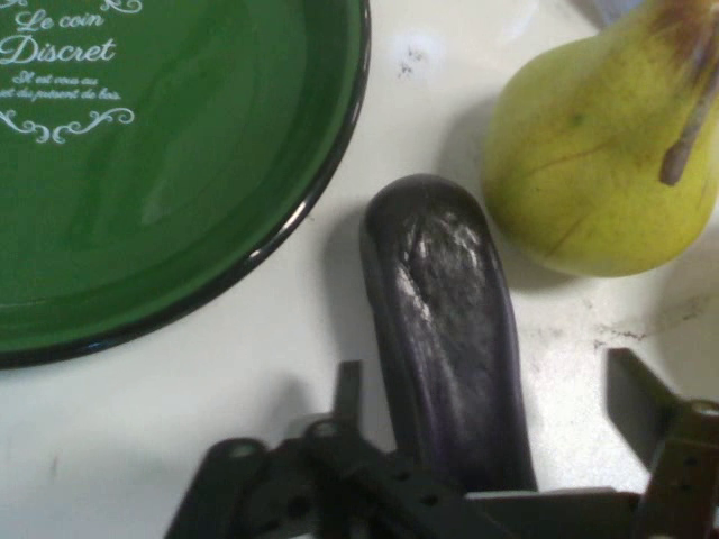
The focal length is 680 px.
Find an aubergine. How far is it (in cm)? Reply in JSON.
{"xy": [438, 294], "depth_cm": 20.0}
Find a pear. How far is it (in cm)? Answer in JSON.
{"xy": [600, 171], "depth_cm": 18.4}
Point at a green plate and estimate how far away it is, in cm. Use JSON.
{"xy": [175, 131], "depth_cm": 23.2}
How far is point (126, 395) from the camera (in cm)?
21.3
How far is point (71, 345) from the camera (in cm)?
18.8
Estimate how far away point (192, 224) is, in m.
0.220
